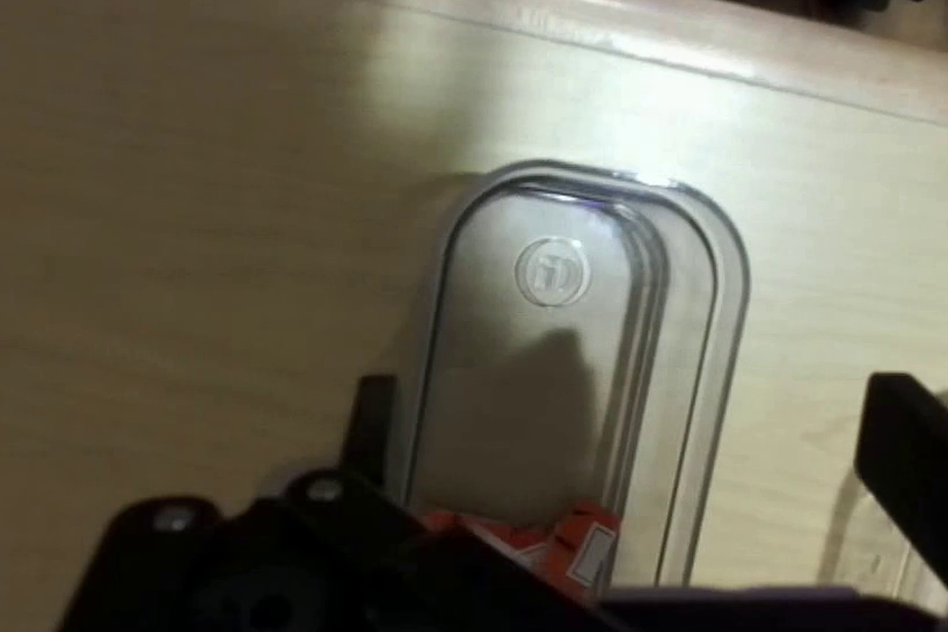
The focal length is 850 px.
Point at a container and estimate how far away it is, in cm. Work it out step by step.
Pixel: (568, 383)
Edge pixels: (538, 523), (615, 173)
Size in pixels = √((615 - 538)² + (523 - 173)²) = 358 px
Actual size ≈ 11.3 cm
Depth = focal length · actual size / size in pixels = 850 · 11.3 / 358 = 26.8 cm
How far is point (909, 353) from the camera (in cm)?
27.9
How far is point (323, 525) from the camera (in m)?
0.108
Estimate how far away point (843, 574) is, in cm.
28.8
